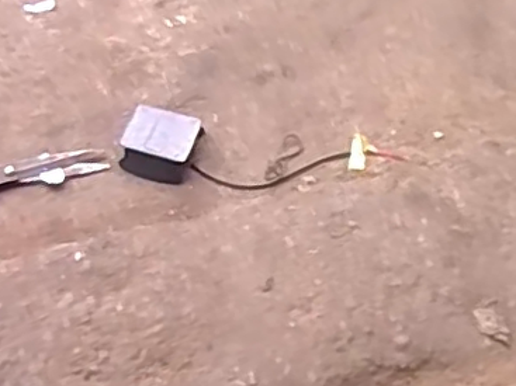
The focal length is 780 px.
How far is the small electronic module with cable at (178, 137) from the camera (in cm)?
76.8
